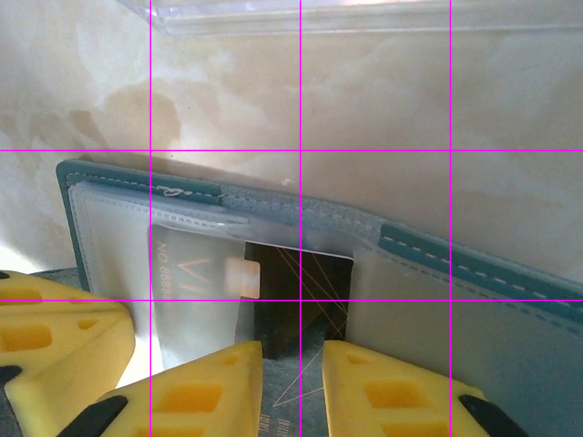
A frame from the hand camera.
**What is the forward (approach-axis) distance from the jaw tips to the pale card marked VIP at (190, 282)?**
1.1 cm

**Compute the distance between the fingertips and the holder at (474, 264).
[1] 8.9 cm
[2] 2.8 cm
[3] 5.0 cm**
3

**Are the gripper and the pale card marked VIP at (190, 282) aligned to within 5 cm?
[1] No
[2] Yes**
2

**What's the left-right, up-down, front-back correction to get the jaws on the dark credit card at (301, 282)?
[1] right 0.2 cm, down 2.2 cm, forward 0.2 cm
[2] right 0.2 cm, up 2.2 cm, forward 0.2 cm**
2

